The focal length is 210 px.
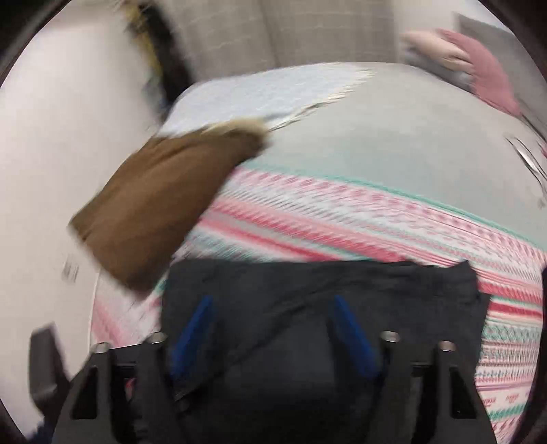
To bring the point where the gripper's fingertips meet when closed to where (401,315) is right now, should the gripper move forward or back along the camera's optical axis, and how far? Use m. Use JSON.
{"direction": "forward", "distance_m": 0.037}

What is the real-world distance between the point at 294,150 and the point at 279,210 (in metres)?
0.153

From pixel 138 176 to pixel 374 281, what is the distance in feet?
1.259

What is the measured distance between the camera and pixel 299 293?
17.9 centimetres

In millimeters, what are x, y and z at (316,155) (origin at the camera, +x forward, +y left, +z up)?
(350, -74, 151)

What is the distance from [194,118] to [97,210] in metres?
0.487

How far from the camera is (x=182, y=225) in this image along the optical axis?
29.9cm

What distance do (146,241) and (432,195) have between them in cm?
43.5

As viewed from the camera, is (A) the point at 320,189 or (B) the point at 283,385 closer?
(B) the point at 283,385

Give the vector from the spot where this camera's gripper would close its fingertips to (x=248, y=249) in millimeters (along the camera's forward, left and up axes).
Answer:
(135, 35, 24)

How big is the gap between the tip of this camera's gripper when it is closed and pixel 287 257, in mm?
120

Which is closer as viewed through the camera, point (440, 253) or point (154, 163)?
point (440, 253)

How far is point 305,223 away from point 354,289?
0.114 m

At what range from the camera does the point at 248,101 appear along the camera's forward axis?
57.2 centimetres

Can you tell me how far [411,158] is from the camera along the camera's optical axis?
306mm

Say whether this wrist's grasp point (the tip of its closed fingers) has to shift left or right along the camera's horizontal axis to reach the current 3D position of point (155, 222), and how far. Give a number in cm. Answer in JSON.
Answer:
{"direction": "left", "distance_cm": 17.6}

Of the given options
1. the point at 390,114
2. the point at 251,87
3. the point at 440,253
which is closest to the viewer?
the point at 440,253

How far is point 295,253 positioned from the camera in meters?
0.248

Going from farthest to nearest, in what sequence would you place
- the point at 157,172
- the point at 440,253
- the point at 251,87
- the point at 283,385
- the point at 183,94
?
1. the point at 183,94
2. the point at 251,87
3. the point at 157,172
4. the point at 440,253
5. the point at 283,385

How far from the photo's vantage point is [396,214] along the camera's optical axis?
0.821ft

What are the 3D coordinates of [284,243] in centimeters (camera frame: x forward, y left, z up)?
(26.0, -1.2, -0.4)

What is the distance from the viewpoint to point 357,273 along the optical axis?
0.631 feet

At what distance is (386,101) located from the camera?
447mm

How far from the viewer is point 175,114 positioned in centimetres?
68.7

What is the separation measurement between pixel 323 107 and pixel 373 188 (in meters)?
0.324

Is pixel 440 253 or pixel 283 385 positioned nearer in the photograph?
pixel 283 385

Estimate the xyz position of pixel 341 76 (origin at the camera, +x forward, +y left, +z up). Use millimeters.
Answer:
(613, -260, 642)
